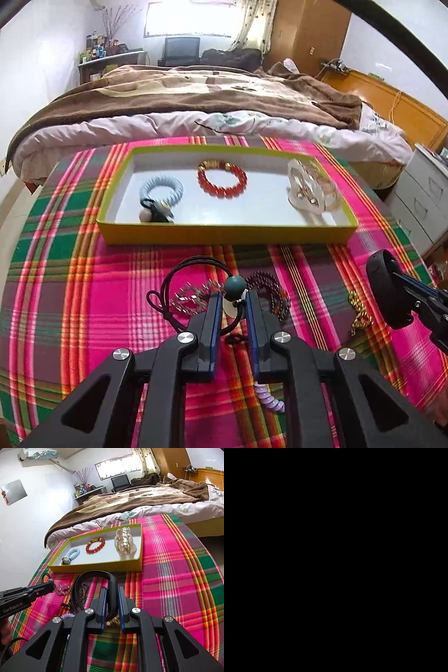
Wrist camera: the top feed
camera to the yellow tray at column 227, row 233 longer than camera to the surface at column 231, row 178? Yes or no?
no
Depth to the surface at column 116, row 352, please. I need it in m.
0.063 metres
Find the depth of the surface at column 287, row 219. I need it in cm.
24.5 centimetres
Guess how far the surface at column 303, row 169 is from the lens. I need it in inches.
9.6 inches
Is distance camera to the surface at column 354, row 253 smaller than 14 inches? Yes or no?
yes
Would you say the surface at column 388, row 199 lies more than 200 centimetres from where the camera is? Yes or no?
no
